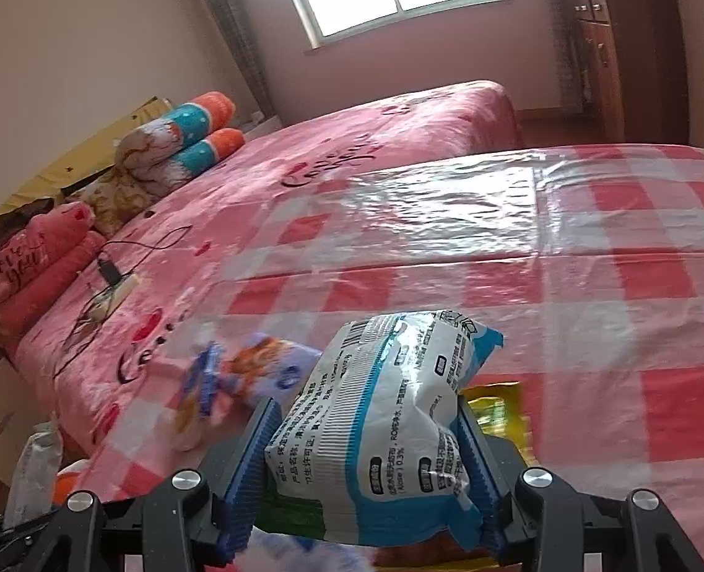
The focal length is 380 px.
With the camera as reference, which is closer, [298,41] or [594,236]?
[594,236]

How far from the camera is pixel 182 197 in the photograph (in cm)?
150.3

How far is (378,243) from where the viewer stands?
1.141 ft

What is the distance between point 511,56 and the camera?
6.327 feet

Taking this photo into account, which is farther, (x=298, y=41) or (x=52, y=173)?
(x=298, y=41)

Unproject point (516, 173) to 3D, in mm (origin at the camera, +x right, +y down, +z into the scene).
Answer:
(169, -119, 361)

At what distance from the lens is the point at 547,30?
170.7cm

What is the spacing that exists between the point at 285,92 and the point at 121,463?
3.011 meters

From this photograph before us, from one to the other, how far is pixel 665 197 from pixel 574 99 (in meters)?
2.217

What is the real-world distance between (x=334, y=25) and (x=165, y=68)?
1.279 m

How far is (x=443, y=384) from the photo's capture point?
0.329 ft

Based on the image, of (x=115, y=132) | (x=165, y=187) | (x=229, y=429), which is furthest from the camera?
(x=115, y=132)

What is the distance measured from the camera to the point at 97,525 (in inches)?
2.07

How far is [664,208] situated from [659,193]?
28mm

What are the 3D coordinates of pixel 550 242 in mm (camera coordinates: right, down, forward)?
(151, -35, 262)

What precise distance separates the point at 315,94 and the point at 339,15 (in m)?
0.664

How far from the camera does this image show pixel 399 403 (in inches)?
3.63

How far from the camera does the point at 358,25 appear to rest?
7.355ft

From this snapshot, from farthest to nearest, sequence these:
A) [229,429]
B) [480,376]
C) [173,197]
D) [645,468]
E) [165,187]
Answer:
[165,187], [173,197], [229,429], [480,376], [645,468]

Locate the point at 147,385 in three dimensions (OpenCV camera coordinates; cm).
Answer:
(-19.4, 9.1, 31.4)

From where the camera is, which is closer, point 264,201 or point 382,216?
point 382,216

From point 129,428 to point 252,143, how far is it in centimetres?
201.3

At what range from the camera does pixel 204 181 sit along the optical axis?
159.8 cm
